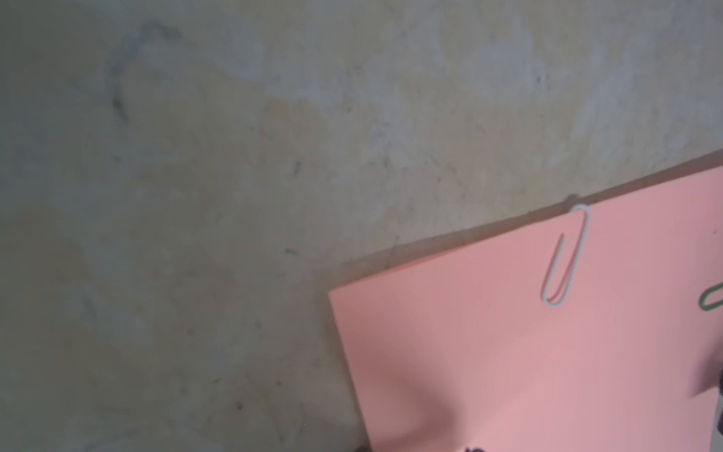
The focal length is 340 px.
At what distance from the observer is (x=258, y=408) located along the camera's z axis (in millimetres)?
76

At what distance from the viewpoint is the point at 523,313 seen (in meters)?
0.088

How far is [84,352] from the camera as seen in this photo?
6.7cm

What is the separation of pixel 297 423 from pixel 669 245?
4.72 inches

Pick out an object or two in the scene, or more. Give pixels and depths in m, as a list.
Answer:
- white paperclip (566,254): 0.087 m

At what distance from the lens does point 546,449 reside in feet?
0.331

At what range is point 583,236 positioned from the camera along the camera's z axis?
0.087 meters

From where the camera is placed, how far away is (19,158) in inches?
2.40

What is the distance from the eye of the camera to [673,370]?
10.9cm

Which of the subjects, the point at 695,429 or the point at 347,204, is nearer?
the point at 347,204

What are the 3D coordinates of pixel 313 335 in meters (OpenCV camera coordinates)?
(-0.010, 0.023, 0.076)

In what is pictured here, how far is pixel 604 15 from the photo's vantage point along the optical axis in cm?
7.7

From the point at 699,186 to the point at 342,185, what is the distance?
110mm

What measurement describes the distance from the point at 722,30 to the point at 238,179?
0.127 metres

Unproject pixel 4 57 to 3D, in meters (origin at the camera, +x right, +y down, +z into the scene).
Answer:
(-0.049, -0.022, 0.059)

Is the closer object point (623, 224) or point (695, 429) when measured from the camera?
point (623, 224)

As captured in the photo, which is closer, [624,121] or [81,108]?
[81,108]

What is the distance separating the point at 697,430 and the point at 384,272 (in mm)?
165
